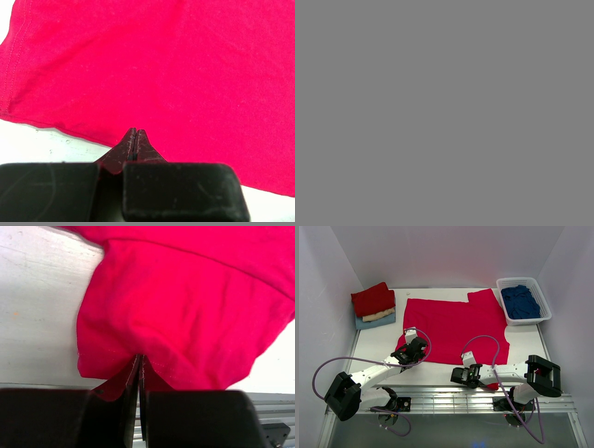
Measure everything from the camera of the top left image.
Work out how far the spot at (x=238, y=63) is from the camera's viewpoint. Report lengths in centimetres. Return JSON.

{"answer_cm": 22.4}

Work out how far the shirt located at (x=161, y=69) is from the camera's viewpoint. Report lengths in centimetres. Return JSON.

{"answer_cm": 21.1}

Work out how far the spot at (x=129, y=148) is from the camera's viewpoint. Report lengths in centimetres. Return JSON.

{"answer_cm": 10.0}

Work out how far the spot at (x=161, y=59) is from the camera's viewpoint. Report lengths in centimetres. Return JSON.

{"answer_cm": 21.1}

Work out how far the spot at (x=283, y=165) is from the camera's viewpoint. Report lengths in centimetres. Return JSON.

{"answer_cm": 24.0}

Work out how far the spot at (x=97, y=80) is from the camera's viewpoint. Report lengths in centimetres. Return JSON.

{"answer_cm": 20.1}

